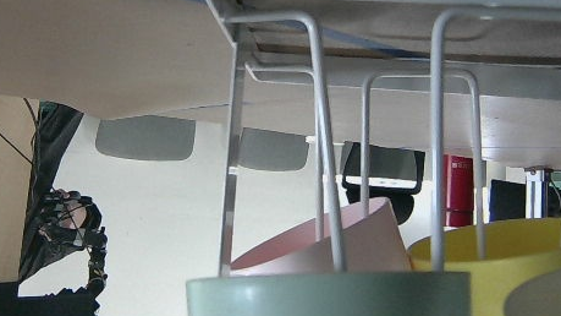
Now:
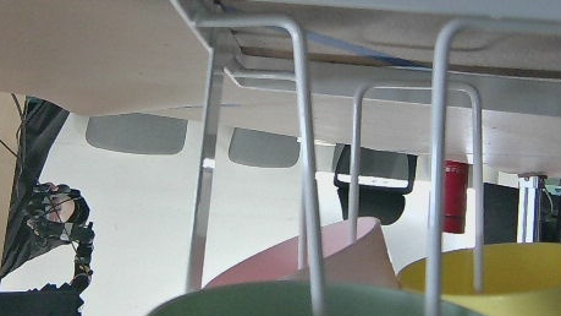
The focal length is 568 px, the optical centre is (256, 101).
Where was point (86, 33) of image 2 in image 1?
[116, 35]
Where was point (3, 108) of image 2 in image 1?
[17, 115]
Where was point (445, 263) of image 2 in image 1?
[448, 237]
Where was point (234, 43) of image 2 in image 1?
[252, 40]
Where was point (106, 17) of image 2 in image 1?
[137, 20]
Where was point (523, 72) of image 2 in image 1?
[516, 59]
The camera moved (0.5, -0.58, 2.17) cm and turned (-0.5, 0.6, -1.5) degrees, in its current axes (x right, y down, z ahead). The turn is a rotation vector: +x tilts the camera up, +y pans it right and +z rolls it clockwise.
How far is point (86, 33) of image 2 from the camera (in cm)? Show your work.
In image 1: (116, 35)
Lens distortion: small
Corrected for the turn = (116, 35) rotated by (0.5, -0.6, 1.5) degrees = (111, 26)
Disparity in x = 111 - 86 = 25 px
Pixels from centre = 111 - 256 = -145 px
Depth = (focal length * move right - pixels from centre * move ahead) / disparity = (568 * 0.5 - (-145) * 2.17) / 25 = (284 - (-314.65)) / 25 = 598.65 / 25 = 23.9 cm
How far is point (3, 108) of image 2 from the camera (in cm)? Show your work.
In image 1: (17, 115)
Lens distortion: small
Corrected for the turn = (17, 115) rotated by (0.5, -0.6, 1.5) degrees = (10, 104)
Disparity in x = 10 - 3 = 7 px, too small to triangulate
Depth ≈ 108.3 cm
